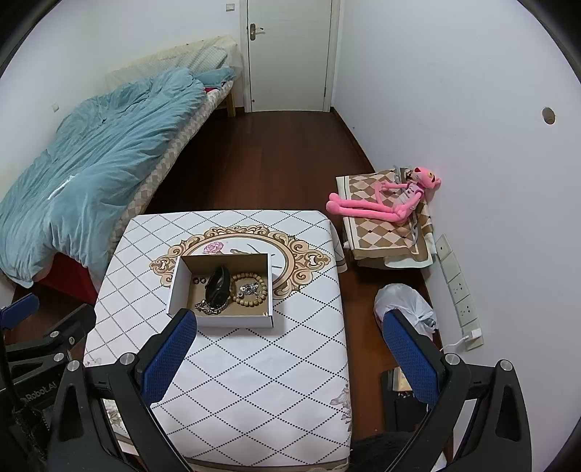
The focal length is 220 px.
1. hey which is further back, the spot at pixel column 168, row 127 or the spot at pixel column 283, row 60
Probably the spot at pixel column 283, row 60.
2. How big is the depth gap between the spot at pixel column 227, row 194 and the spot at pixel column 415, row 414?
by 71.3 cm
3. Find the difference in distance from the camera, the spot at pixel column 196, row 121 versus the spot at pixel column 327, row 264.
by 57.3 cm
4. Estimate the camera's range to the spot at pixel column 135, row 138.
Estimated at 62.3 cm.
